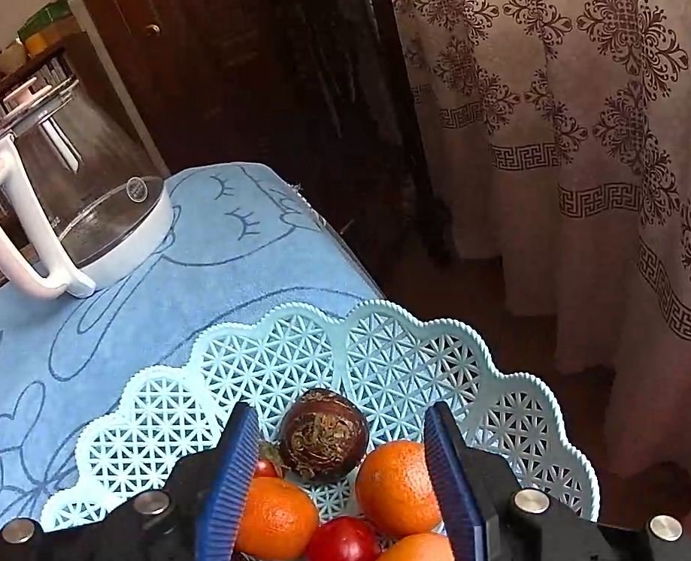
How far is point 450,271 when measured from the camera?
1253 mm

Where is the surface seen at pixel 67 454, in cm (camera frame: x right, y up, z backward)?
(-18.6, -11.5, -25.3)

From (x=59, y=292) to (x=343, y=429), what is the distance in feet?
1.031

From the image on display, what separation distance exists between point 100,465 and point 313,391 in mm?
108

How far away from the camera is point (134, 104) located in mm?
1733

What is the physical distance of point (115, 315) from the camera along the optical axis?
348 millimetres

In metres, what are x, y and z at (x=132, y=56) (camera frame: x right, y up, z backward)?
(-0.879, 0.944, -1.621)

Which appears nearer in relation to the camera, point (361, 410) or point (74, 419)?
point (361, 410)

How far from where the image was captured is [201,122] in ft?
6.082

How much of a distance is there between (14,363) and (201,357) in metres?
0.283

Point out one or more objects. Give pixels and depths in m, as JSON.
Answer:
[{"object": "basket", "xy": [492, 399], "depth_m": 0.168}, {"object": "red tomato", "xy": [342, 550], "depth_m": 0.147}, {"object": "dark chair", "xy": [350, 55], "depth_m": 1.095}]

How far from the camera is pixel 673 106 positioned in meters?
0.359

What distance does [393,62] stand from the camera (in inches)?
39.30

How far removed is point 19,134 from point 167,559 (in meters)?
0.396

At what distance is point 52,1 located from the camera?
135.1 centimetres

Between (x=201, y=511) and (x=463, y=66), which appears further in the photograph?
(x=463, y=66)

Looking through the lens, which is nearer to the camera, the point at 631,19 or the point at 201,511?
the point at 201,511

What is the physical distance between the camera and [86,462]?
17.7cm
